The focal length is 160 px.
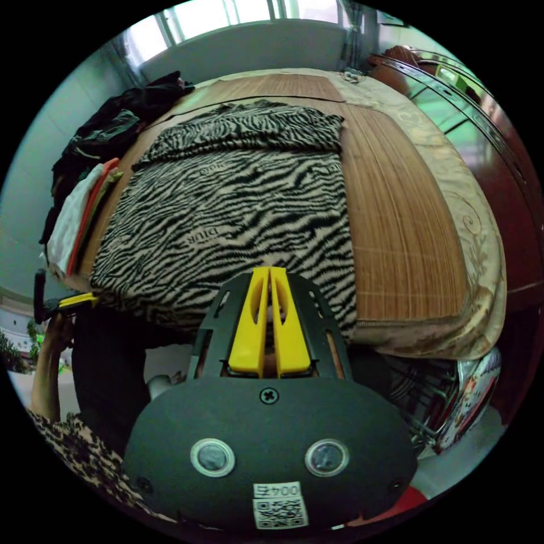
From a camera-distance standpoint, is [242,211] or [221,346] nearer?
[221,346]

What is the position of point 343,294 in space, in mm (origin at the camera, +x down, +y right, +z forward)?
(25, 90, 191)

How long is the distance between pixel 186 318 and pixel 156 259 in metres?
0.12

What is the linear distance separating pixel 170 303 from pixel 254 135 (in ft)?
1.24

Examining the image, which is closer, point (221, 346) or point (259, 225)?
point (221, 346)

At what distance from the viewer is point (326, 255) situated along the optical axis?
205 millimetres

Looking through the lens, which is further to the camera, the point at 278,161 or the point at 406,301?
the point at 278,161

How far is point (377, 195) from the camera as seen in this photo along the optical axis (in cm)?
22.9

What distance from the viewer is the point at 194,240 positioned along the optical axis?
0.23 m

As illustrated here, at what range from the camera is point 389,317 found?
18.1 cm

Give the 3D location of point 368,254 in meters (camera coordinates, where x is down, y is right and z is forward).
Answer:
(-0.030, 0.139, 0.207)

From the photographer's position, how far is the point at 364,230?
0.22 meters

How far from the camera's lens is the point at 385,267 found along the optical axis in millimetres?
199

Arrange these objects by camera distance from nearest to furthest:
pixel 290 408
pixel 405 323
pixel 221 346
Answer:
pixel 290 408, pixel 221 346, pixel 405 323

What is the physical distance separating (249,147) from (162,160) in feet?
0.87

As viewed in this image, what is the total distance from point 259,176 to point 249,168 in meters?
0.04

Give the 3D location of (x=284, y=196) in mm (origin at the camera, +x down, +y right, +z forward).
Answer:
(-126, 16, 235)

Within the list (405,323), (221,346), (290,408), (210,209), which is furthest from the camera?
(210,209)

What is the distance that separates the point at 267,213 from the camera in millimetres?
227

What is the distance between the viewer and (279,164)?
0.25 meters

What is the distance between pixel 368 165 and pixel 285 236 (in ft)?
0.85

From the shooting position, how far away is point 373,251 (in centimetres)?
20.7

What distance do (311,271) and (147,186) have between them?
434mm
